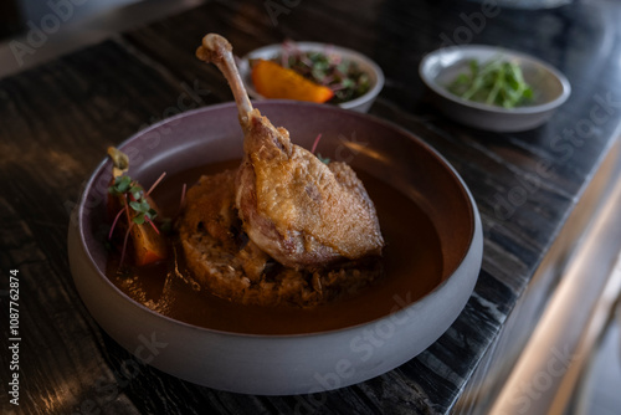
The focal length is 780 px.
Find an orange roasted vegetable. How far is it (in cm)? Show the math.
Position in the image: (286, 83)
Endpoints: (252, 72), (330, 97)
Span in pixels = sqrt((330 - 252)**2 + (97 - 72)**2) = 82 px
Physical span ~ 6.0 cm
Depth = focal length * physical span / span in pixels = 780 * 6.0 / 82 = 57.1 cm
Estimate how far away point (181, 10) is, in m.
0.75
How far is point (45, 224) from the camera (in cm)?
47.6
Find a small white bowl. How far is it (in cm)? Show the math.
Position in the image: (487, 113)
Endpoints: (420, 75), (564, 101)
Span in pixels = sqrt((564 - 420)**2 + (101 - 75)**2) = 146 px
Physical span ~ 11.9 cm
Depth = focal length * physical span / span in pixels = 780 * 11.9 / 146 = 63.6 cm
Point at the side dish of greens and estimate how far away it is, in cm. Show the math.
Position in the image: (327, 71)
Endpoints: (282, 51), (368, 90)
Span in pixels = sqrt((368 - 282)**2 + (90 - 51)**2) = 94 px
Physical span ~ 7.4 cm
Depth = focal length * physical span / span in pixels = 780 * 7.4 / 94 = 61.4 cm
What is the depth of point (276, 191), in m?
0.41
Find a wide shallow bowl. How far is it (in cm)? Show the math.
Position in the image: (337, 324)
Endpoints: (72, 272), (478, 250)
Span in pixels = sqrt((478 - 72)**2 + (272 - 250)**2) = 407 px
Physical span ~ 20.6 cm
Depth = focal length * physical span / span in pixels = 780 * 20.6 / 407 = 39.5 cm
